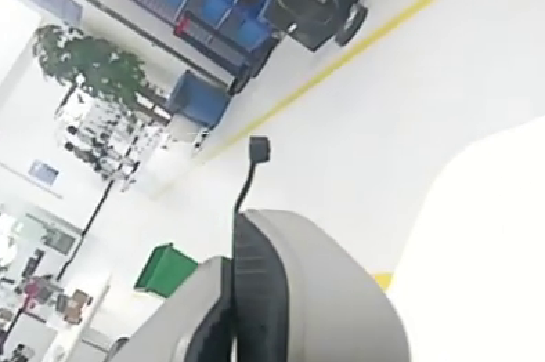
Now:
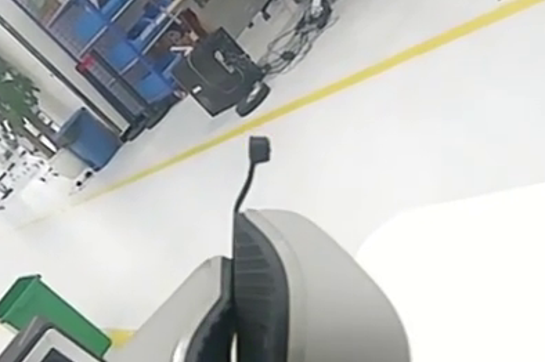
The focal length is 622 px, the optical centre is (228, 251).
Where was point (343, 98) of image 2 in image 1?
[445, 5]
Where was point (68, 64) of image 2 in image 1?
[165, 30]
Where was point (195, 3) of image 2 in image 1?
out of view
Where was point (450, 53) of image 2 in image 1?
out of view
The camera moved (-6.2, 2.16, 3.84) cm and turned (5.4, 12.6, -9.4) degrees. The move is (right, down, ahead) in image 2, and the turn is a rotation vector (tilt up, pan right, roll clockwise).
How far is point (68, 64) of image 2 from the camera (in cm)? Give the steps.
In image 1: (165, 30)
Lens distortion: small
With the camera's turn undone = (165, 30) rotated by (-5.4, -12.6, 9.4) degrees = (59, 68)
Disparity in x = 59 - 68 = -9 px, too small to triangulate
Estimated depth ≈ 448.1 cm
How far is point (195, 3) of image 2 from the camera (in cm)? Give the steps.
In image 1: out of view, so can't triangulate
Estimated depth ≈ 399.6 cm
